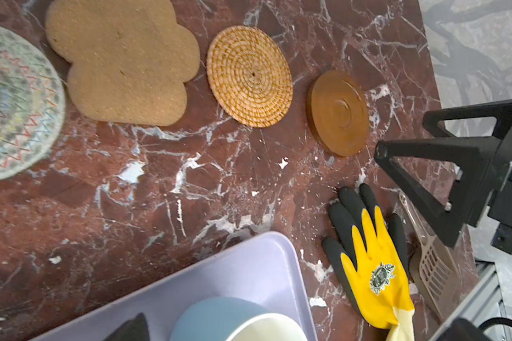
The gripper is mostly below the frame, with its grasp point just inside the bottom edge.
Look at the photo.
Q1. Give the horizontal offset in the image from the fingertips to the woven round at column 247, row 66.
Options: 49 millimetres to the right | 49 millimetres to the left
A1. 49 millimetres to the left

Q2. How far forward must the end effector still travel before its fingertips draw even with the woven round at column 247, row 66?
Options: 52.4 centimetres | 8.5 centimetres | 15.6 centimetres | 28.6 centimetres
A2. 28.6 centimetres

